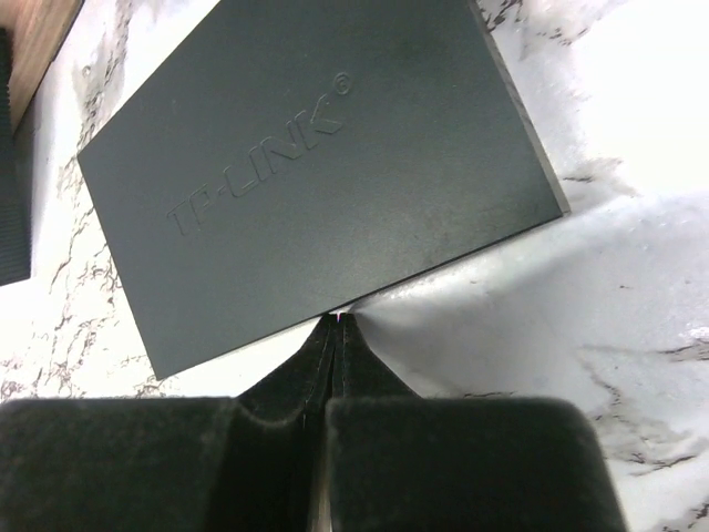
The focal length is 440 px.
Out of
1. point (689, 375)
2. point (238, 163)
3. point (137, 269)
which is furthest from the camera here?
point (137, 269)

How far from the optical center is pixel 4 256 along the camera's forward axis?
24.7 cm

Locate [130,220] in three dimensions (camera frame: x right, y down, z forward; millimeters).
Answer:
(-87, -19, 165)

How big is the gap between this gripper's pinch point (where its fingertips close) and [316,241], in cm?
3.7

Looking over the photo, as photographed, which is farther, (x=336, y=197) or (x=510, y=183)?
(x=336, y=197)

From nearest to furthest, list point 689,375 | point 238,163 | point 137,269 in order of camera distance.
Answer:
point 689,375 → point 238,163 → point 137,269

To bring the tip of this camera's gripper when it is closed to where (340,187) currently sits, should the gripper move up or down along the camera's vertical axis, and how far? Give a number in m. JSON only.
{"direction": "up", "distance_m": 0.042}

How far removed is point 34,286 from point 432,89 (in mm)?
274

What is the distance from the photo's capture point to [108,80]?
0.660 feet

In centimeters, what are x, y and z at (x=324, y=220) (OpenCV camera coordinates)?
(-0.9, -1.4, 12.3)

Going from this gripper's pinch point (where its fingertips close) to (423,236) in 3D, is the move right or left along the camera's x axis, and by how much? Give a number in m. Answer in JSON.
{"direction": "right", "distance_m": 0.023}

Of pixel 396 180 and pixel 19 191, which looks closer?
pixel 396 180

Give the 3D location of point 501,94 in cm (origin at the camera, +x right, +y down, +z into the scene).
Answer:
(3.2, -3.9, 9.7)

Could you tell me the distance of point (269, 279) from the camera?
13.5cm

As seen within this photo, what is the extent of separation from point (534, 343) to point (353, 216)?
0.06 metres

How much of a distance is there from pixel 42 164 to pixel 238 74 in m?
0.18

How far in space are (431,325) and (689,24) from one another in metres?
0.10

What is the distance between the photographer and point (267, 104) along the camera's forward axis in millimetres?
126

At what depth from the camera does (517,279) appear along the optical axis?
123 millimetres

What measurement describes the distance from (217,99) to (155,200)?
0.05m

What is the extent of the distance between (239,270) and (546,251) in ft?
0.30

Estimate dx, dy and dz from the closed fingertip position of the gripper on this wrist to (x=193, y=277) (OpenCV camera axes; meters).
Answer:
(-0.051, -0.016, 0.003)

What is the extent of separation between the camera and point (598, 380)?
0.12 m

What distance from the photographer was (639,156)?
0.342 feet

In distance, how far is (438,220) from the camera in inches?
4.26

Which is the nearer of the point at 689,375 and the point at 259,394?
the point at 259,394

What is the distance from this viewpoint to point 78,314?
9.56 inches
